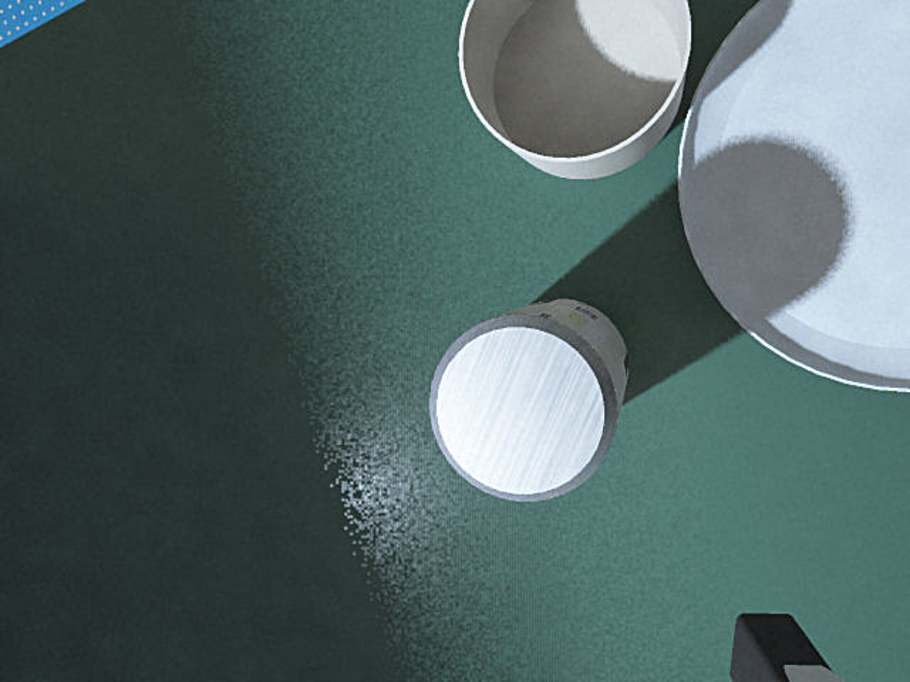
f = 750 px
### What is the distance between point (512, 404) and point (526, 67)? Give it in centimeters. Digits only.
18.2

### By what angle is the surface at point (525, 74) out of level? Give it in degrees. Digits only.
0

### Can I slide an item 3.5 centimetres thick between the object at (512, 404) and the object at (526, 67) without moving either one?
Yes.

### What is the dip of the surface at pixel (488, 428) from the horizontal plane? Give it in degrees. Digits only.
0

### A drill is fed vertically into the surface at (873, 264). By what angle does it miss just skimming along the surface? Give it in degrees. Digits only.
90

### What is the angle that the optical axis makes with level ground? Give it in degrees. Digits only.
74

